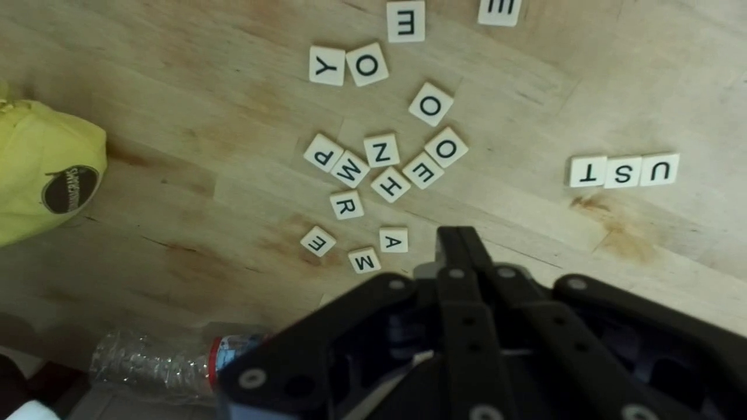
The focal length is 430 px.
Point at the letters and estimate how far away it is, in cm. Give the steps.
Location: (391, 184)
Edge pixels: (380, 195), (402, 174)
Size in pixels = sqrt((402 - 380)^2 + (195 - 174)^2) = 30 px
True size ≈ 1.9 cm
Depth = focal length * true size / size in pixels = 430 * 1.9 / 30 = 27.2 cm
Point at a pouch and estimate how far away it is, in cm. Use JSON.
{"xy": [49, 167], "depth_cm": 23.5}
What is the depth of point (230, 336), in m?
0.336
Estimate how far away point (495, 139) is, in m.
0.246
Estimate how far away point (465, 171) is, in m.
0.259
